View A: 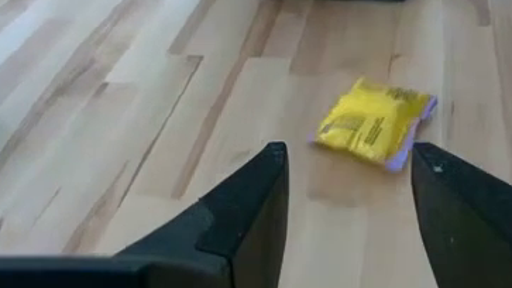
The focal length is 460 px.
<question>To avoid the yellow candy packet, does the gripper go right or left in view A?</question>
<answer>left</answer>
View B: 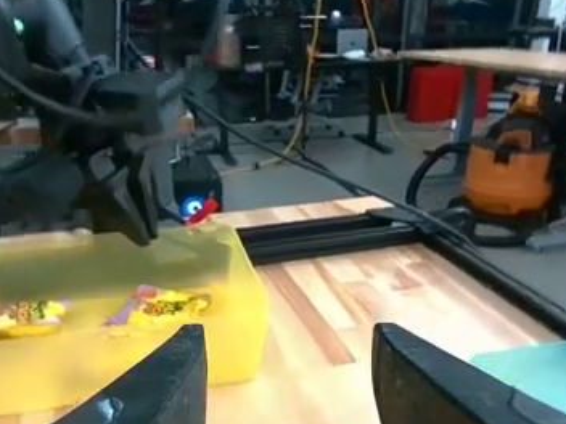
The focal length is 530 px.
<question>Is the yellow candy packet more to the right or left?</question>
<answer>left</answer>
